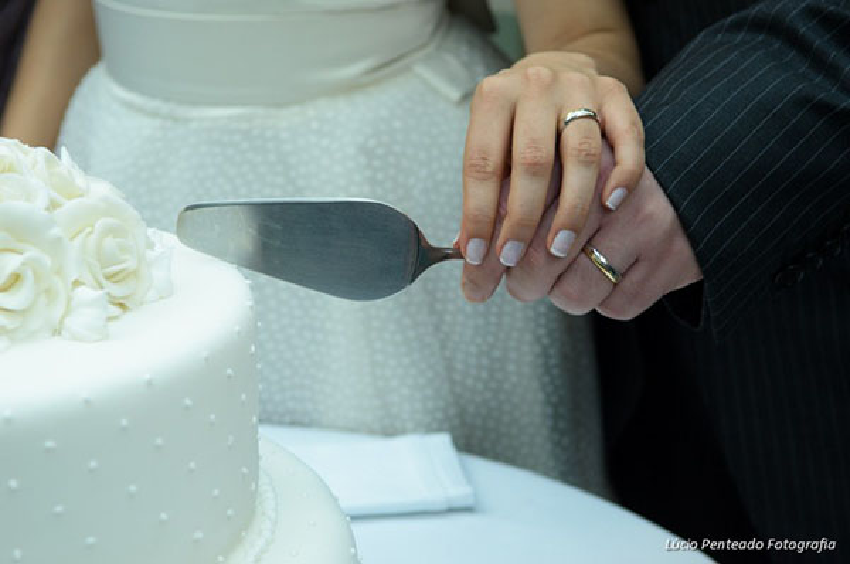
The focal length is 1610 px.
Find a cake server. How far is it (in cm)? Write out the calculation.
Position in the image: (316, 244)
Endpoints: (177, 224), (458, 258)
Apparent span = sqrt((458 - 177)^2 + (258 - 224)^2) = 283 px
Actual span ≈ 16.2 cm
Depth = focal length * actual span / apparent span = 1610 * 16.2 / 283 = 92.2 cm
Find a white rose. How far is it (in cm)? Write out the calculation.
Position in the image: (108, 245)
Endpoints: (85, 196), (136, 306)
Apparent span = sqrt((136 - 85)^2 + (306 - 196)^2) = 121 px
Actual span ≈ 6.1 cm
Depth = focal length * actual span / apparent span = 1610 * 6.1 / 121 = 81.2 cm
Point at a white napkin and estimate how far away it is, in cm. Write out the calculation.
Position in the image: (391, 474)
Endpoints: (285, 445), (468, 482)
Apparent span = sqrt((468 - 285)^2 + (482 - 445)^2) = 187 px
Actual span ≈ 12.8 cm
Depth = focal length * actual span / apparent span = 1610 * 12.8 / 187 = 110.2 cm
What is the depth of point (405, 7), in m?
1.20
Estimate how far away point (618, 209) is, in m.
0.94
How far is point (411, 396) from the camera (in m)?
1.21
